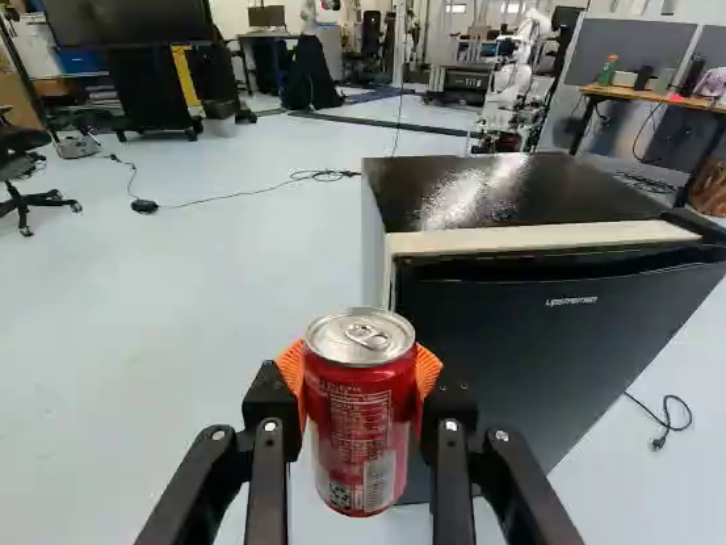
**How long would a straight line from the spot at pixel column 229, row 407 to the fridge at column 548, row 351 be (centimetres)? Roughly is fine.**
Just about 99 centimetres.

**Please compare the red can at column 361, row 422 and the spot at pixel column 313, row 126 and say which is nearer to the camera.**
Closer: the red can at column 361, row 422

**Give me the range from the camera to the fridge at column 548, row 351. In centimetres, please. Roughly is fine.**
I'd say 47 centimetres.

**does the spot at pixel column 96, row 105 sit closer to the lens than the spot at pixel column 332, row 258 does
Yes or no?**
no

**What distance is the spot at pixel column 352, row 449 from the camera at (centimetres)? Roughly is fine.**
The spot at pixel column 352, row 449 sits about 15 centimetres away.

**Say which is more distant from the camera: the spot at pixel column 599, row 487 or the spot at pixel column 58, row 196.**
The spot at pixel column 58, row 196, it's more distant.

